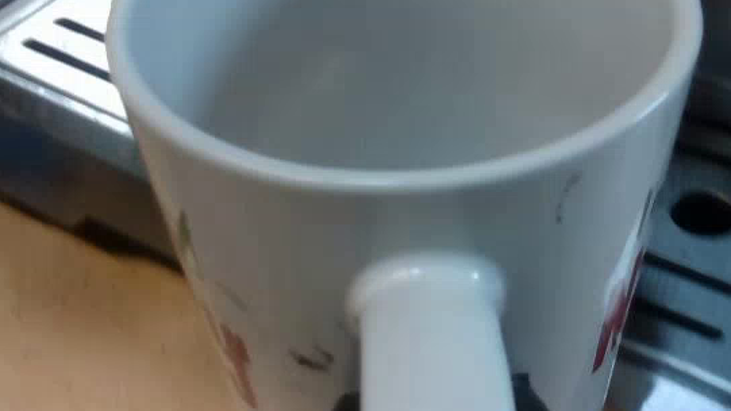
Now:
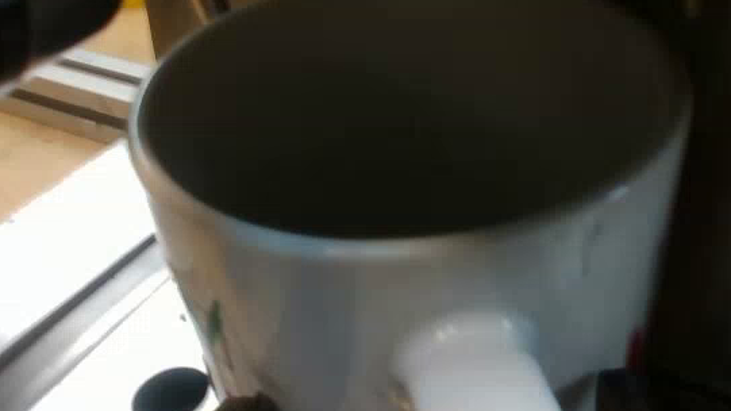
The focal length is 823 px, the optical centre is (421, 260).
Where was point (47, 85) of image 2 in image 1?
out of view
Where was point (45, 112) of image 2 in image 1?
out of view
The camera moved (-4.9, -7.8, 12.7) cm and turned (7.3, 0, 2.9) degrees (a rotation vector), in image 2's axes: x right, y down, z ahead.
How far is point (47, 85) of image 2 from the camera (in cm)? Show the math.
Same point in image 1: out of view, so can't triangulate
Estimated depth ≈ 41.4 cm
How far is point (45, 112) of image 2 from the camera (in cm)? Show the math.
Same point in image 1: out of view, so can't triangulate
Estimated depth ≈ 42.2 cm
